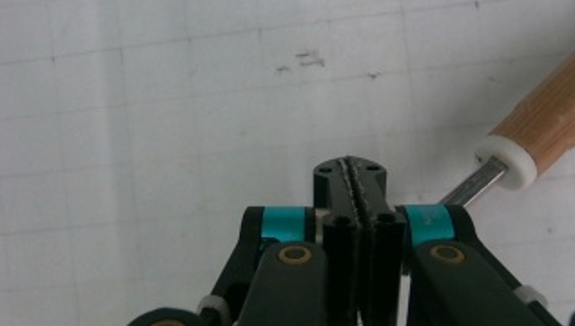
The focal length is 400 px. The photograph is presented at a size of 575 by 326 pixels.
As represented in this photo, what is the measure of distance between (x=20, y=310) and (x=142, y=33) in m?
0.101

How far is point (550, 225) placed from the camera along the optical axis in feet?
0.379

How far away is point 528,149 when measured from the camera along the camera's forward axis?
0.337 ft

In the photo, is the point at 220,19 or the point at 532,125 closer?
the point at 532,125

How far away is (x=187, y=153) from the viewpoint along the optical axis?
5.09 inches

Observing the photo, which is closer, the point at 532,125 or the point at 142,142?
the point at 532,125

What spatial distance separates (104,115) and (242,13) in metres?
0.056

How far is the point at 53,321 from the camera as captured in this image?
0.131 metres

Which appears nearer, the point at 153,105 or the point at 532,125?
the point at 532,125

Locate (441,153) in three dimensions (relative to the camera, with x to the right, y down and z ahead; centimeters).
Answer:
(4.8, -0.3, 12.0)

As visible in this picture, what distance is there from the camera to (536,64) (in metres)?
0.119

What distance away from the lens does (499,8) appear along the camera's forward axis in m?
0.121

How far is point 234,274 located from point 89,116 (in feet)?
0.300

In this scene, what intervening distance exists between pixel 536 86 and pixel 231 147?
0.097m

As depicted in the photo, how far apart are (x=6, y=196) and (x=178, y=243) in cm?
6.2

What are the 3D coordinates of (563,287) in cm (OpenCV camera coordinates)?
(8.4, 3.8, 11.4)

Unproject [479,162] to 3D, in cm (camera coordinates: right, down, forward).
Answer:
(5.7, 0.0, 11.5)

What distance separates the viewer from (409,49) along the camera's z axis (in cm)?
12.3

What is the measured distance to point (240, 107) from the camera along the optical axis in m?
0.128

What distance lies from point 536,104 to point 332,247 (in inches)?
3.00

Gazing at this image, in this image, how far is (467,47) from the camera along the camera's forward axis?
0.398 feet
